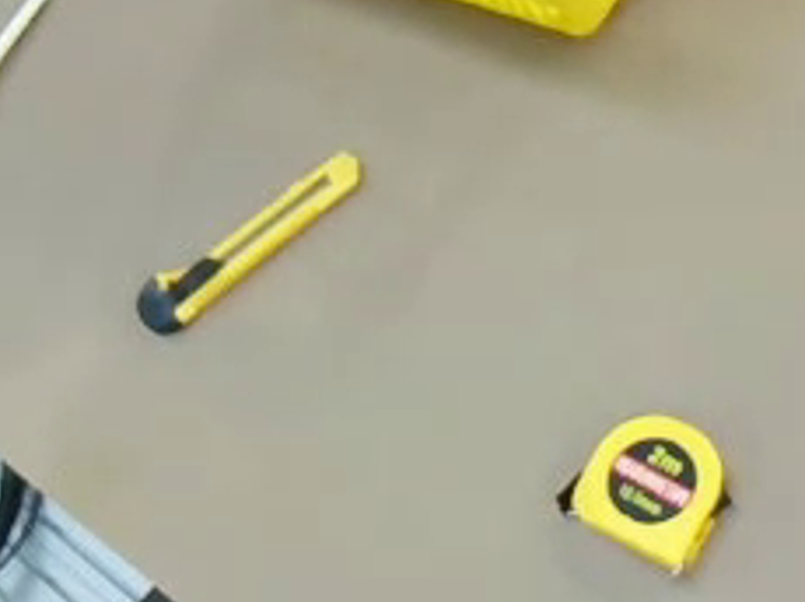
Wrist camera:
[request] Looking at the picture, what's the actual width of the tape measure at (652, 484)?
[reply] Roughly 60 mm.
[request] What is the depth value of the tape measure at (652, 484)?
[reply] Approximately 535 mm.
